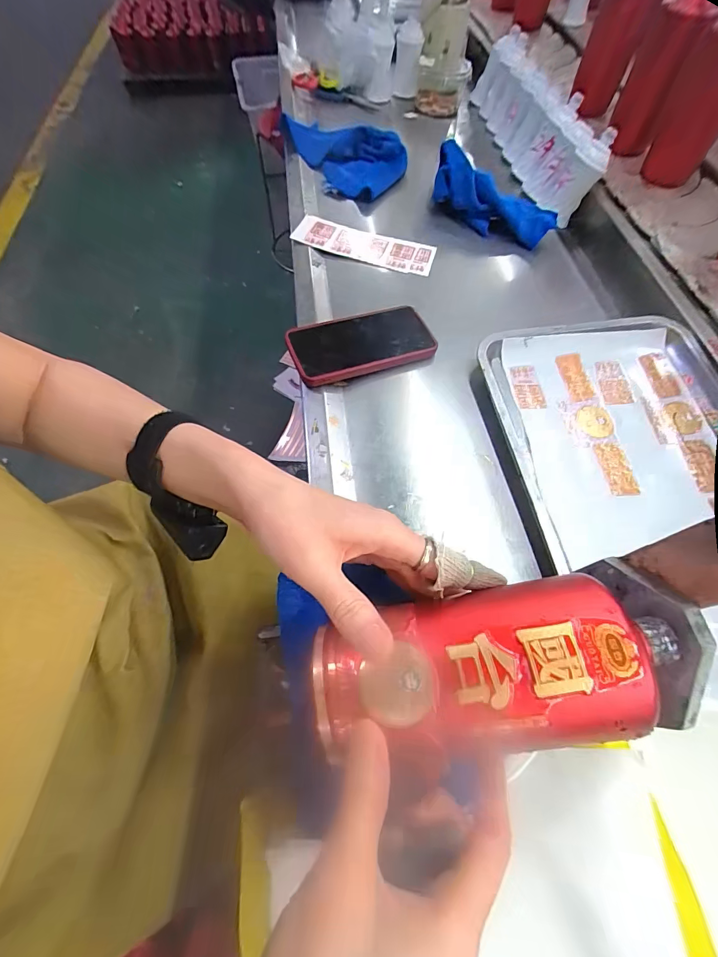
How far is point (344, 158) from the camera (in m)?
0.646
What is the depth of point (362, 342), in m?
0.443
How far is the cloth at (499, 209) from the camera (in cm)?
60.4
